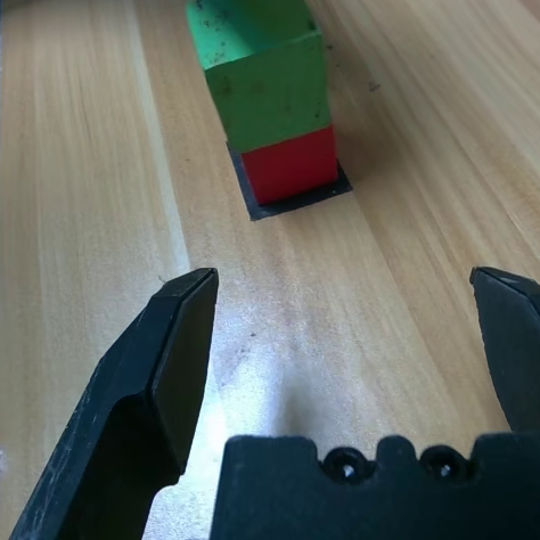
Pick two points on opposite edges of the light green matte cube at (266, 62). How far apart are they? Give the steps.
True size ≈ 3.7 cm
Edge pixels: (207, 79), (323, 46)
Apparent size = √((323 − 207)² + (79 − 46)²) = 121 px
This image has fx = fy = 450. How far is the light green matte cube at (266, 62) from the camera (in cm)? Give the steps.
Depth = focal length × true size / apparent size = 450 × 3.7 / 121 = 13.8 cm
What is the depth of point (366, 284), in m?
0.179
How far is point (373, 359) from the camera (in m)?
0.165
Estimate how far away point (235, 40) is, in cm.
13.8
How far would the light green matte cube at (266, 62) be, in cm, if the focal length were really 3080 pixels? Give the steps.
Depth = focal length × true size / apparent size = 3080 × 3.7 / 121 = 94.2 cm
